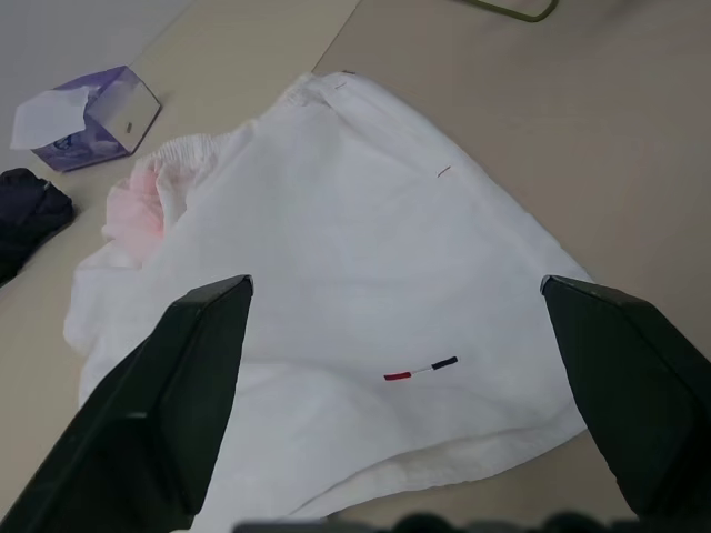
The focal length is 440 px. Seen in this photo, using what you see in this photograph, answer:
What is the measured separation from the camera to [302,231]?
0.904ft

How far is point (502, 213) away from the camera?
23.9cm

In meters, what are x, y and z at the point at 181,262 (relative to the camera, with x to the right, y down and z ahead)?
(-0.116, -0.004, 0.293)

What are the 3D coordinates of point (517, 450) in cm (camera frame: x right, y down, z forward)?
(6.3, 7.1, 16.8)

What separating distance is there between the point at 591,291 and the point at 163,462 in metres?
0.081

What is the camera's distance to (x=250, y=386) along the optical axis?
0.212 meters

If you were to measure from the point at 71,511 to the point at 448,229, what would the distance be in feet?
0.712

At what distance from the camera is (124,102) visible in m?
0.466

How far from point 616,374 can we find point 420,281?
158 millimetres

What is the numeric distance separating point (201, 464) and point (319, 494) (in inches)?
4.65

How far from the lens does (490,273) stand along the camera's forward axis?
0.223 metres

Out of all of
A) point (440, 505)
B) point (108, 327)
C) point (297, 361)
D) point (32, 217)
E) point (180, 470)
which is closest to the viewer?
point (180, 470)

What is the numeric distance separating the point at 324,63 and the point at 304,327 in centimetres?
31.3

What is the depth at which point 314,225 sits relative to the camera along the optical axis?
27.5cm

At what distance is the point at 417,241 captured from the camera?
246 mm

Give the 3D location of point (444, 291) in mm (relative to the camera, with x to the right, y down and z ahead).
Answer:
(46, 12, 225)

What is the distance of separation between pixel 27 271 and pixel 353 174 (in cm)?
33.6

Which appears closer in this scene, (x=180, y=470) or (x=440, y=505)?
(x=180, y=470)

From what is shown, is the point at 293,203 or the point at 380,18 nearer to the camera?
the point at 293,203

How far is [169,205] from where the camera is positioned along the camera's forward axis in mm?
338

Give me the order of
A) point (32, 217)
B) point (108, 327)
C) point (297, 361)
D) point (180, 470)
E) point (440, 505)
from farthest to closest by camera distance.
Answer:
point (32, 217), point (108, 327), point (297, 361), point (440, 505), point (180, 470)

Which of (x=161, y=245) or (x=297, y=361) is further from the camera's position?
(x=161, y=245)

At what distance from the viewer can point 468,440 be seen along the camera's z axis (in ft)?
0.575
